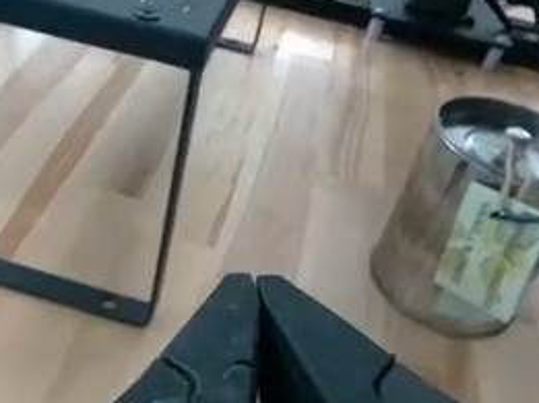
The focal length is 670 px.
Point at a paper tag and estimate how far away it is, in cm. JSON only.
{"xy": [494, 246], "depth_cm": 28.6}
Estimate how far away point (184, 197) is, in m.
0.38
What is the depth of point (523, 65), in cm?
60.6
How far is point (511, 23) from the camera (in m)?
0.60
